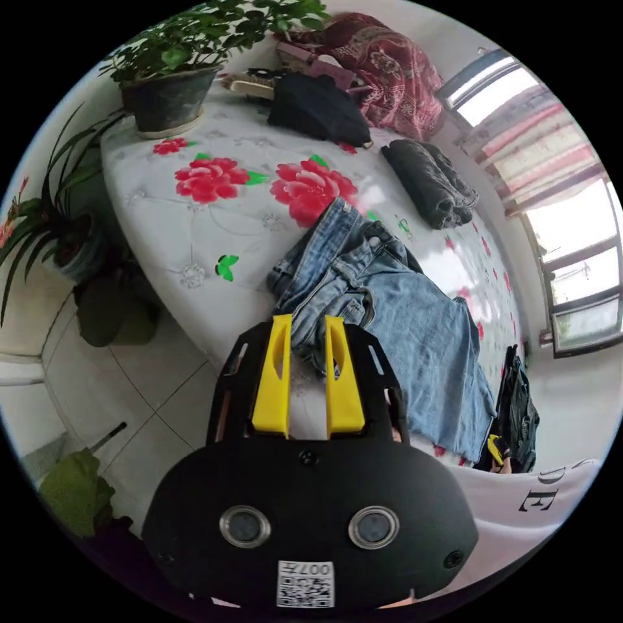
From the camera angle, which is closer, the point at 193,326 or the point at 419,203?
the point at 193,326

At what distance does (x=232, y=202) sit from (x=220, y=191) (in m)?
0.03

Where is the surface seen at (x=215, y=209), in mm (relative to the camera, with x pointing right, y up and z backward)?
(-152, 163, -227)

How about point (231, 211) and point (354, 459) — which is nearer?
point (354, 459)

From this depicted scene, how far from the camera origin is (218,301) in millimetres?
208

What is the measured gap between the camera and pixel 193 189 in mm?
216

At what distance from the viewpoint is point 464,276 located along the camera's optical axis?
539 mm

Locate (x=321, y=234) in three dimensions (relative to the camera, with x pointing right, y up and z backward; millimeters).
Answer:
(9, 113, -238)

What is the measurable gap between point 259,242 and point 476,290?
82.1 cm

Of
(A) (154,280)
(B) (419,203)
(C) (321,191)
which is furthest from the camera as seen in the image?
(B) (419,203)

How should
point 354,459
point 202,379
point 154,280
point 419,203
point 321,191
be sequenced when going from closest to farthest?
point 354,459, point 154,280, point 321,191, point 419,203, point 202,379

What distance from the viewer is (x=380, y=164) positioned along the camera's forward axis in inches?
17.84

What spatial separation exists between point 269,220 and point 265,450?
0.962 feet

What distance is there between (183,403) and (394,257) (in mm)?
1142

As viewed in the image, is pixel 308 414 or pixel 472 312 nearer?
pixel 308 414

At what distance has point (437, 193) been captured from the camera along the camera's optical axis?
393mm

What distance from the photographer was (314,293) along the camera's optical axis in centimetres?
21.6

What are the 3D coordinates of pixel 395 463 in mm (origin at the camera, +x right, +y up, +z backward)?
(26, -47, -44)

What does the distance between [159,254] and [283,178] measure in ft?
0.84

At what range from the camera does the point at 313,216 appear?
0.968 feet

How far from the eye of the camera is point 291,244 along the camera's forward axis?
0.877 ft

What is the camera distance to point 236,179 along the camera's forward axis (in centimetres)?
25.1

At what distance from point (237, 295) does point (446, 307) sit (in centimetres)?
40.8
